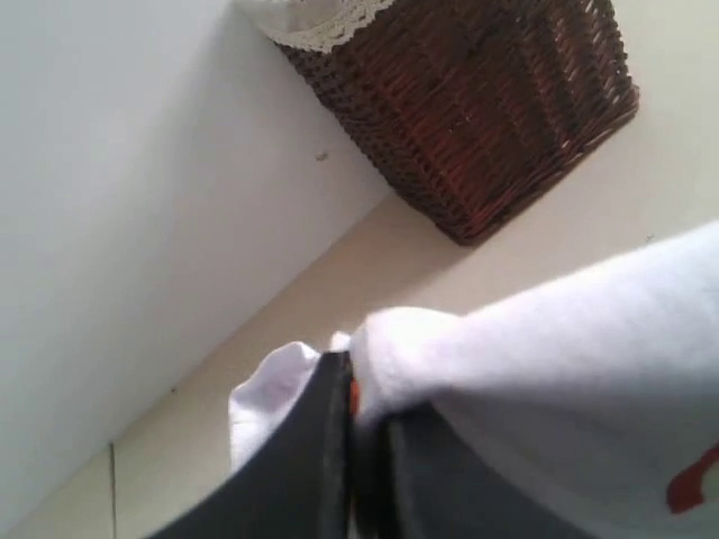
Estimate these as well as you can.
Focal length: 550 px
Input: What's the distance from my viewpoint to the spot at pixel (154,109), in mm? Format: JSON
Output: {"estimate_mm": 631}
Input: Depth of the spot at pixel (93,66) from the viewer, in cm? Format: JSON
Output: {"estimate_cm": 58.7}
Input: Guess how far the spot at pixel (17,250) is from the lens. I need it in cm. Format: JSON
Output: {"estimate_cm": 62.6}
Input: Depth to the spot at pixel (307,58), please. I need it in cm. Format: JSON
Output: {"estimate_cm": 56.8}
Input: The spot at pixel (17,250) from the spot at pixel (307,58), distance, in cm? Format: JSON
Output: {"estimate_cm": 38.8}
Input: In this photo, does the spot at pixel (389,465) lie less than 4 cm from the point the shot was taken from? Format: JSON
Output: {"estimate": false}
